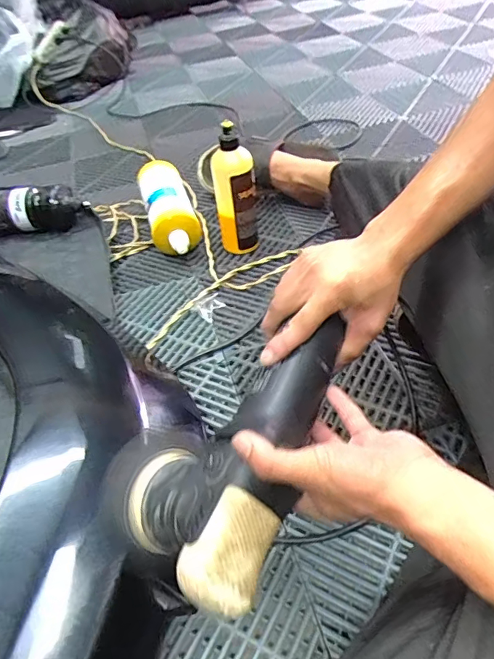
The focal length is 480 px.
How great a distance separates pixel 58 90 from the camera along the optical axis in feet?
4.78

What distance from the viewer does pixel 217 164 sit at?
0.71 meters

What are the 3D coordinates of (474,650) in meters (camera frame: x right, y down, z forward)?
(0.132, 0.186, 0.277)

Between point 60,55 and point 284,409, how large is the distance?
1541 mm

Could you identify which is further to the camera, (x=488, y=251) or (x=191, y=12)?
(x=191, y=12)

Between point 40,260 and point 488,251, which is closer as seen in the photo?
point 488,251

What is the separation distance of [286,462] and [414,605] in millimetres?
157

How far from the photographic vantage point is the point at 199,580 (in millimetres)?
303

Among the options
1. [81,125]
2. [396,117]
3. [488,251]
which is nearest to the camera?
[488,251]

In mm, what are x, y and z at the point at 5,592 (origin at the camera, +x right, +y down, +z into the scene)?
(-188, 205, 374)

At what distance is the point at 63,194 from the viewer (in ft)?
2.88

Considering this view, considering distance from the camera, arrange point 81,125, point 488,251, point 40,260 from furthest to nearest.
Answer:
1. point 81,125
2. point 40,260
3. point 488,251

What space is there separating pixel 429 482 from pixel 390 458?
2.8 cm

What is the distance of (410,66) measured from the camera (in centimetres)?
134.9

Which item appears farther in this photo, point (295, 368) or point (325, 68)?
point (325, 68)

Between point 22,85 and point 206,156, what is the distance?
94.0 centimetres

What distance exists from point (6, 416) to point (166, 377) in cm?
20.7

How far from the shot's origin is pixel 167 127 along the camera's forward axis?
1.23 meters

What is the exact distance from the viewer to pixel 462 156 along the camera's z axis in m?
0.41

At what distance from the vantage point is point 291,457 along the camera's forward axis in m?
0.32

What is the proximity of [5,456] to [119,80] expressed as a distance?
1245 millimetres

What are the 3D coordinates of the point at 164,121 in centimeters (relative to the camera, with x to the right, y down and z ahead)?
(-21.6, -54.3, 125.3)

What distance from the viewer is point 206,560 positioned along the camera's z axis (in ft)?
1.01
